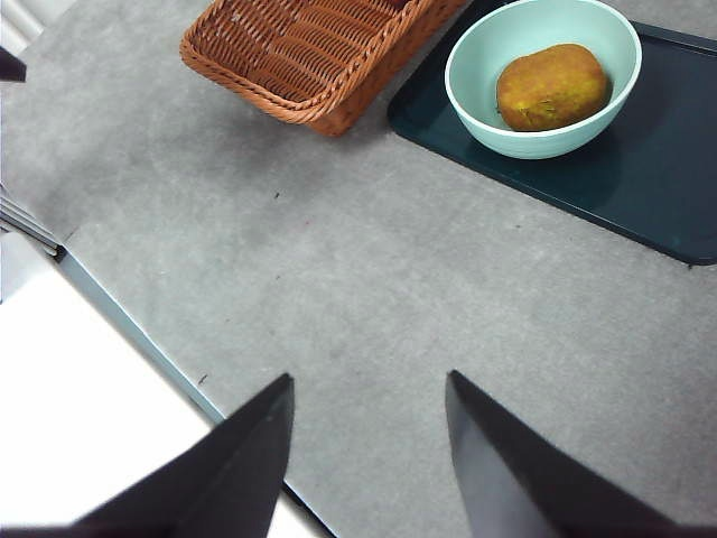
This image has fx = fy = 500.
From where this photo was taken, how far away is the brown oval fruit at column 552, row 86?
33.0 centimeters

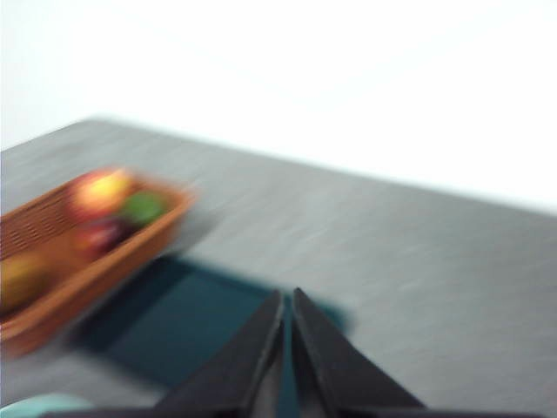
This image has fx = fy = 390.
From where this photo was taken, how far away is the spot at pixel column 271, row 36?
70.7 centimeters

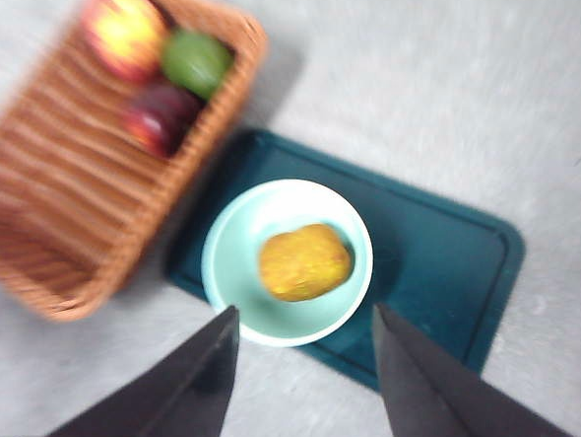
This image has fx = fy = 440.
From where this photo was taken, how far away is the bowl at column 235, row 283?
34.6 centimeters

